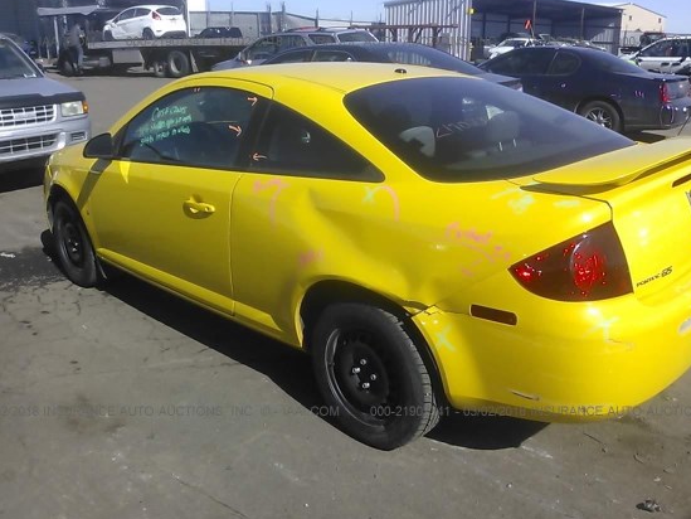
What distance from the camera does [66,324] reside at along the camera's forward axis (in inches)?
169

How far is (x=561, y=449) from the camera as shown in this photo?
2.94m

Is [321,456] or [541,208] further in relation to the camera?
[321,456]

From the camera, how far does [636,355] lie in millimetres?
2307

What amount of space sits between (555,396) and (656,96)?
8728 millimetres

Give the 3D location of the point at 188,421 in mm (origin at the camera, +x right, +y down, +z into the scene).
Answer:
(-731, 752, 3212)

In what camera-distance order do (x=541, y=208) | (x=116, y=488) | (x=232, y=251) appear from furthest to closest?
1. (x=232, y=251)
2. (x=116, y=488)
3. (x=541, y=208)

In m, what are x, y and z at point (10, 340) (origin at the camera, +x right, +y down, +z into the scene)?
(-1.96, 0.48, 4.08)

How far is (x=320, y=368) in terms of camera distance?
10.2 feet

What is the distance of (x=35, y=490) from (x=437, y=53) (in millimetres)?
8363

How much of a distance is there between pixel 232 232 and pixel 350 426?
1.04 meters

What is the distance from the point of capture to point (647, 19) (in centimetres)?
6661

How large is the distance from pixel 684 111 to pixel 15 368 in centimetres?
970

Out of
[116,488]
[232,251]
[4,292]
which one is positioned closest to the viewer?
[116,488]

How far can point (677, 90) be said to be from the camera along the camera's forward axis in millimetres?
10055

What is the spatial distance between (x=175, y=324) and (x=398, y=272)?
2100 mm

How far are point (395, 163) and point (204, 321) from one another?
6.66 ft

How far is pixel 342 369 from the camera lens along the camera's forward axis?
119 inches

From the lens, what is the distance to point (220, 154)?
11.2ft

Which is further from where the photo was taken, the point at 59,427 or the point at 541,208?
the point at 59,427

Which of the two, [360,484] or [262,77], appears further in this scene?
[262,77]

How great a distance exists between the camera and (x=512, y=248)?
2.31 m

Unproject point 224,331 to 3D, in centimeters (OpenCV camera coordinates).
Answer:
(-72, 43, 413)
